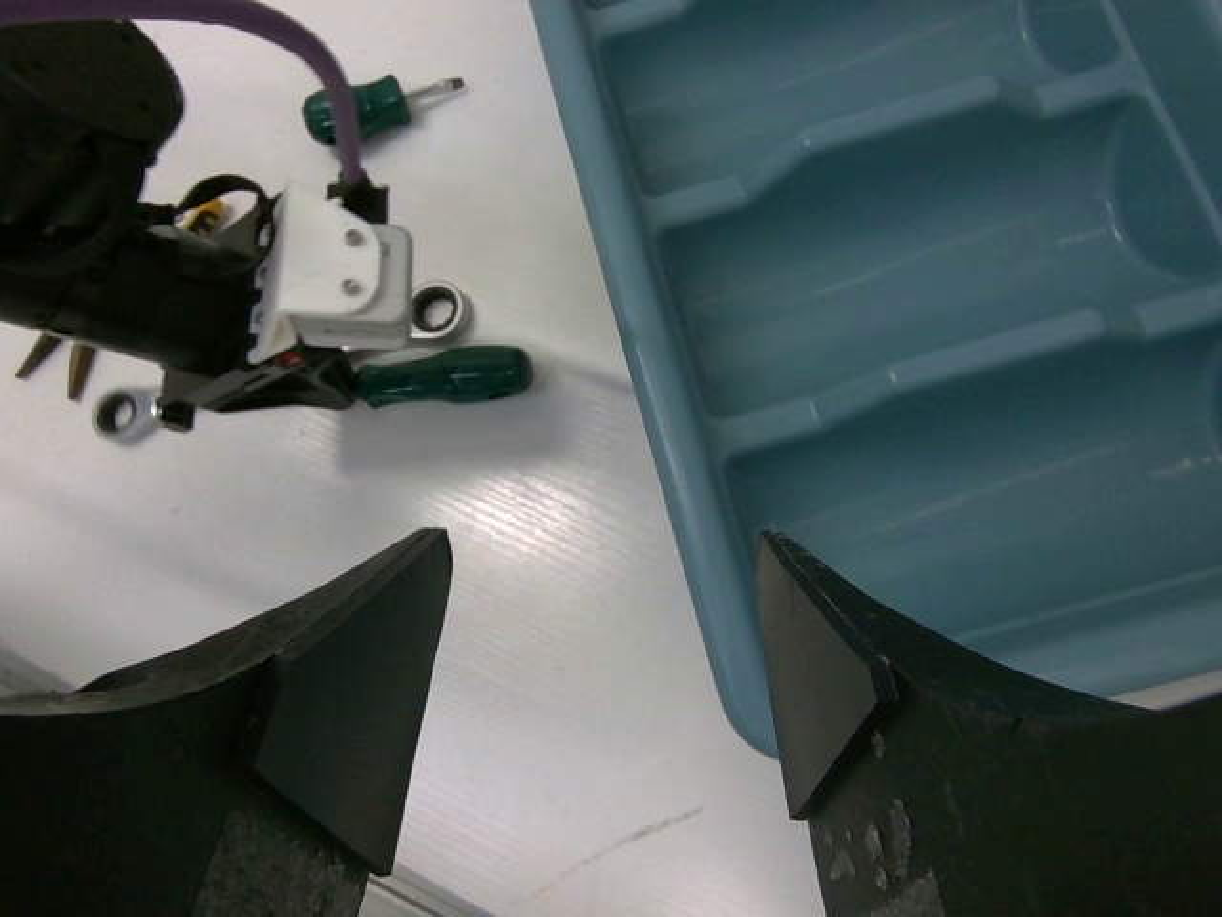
With the camera turning rightward, would whatever is at the centre of the current view leave the shot earlier or later than the teal-blue divided plastic tray located at (909, 234)? Answer: Earlier
Moving the teal-blue divided plastic tray located at (909, 234) away from the photo's centre by pushing: which side is the pusher on, left or right? Answer: Left
